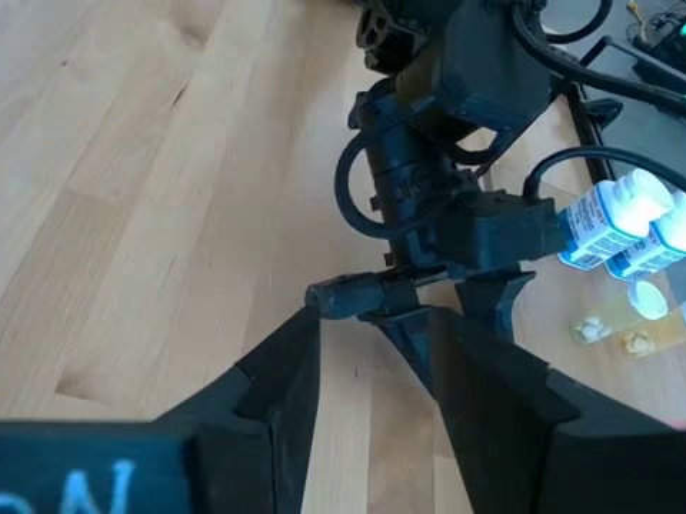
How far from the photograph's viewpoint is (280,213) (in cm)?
35.8

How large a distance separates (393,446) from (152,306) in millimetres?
176

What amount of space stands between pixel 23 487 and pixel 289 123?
0.41 meters

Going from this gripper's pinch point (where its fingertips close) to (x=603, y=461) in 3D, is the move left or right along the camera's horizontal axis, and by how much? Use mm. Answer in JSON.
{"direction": "right", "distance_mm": 22}

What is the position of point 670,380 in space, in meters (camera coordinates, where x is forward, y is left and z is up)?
(0.391, -0.274, -0.103)

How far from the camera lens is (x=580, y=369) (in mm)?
364

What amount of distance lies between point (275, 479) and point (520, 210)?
0.705 feet

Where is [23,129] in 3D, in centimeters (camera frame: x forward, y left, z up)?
(30.6, 22.1, 8.9)

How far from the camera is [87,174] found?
308 mm

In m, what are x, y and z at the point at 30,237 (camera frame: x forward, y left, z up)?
(0.270, 0.190, 0.012)

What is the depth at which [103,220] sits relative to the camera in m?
0.29

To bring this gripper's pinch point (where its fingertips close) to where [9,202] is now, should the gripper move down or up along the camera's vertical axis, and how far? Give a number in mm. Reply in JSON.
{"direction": "up", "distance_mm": 52}

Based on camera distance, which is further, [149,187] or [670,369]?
[670,369]

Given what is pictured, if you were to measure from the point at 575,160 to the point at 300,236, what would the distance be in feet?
1.36

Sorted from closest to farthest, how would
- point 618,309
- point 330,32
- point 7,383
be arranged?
point 7,383, point 618,309, point 330,32

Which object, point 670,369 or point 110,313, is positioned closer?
point 110,313

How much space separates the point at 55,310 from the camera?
0.836ft

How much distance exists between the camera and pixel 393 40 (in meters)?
0.26

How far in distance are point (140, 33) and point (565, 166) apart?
491 mm

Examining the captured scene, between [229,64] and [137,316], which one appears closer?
[137,316]

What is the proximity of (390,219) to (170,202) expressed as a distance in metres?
0.16

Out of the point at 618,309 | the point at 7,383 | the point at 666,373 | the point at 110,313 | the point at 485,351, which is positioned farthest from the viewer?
the point at 666,373

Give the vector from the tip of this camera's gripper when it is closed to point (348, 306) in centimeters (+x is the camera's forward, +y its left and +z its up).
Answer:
(14.1, 0.4, -0.9)

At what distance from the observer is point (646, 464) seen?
4.5 centimetres

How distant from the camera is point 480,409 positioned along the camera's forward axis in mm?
79

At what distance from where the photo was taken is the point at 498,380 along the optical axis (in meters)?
0.07

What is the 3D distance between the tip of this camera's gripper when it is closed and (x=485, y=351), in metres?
0.03
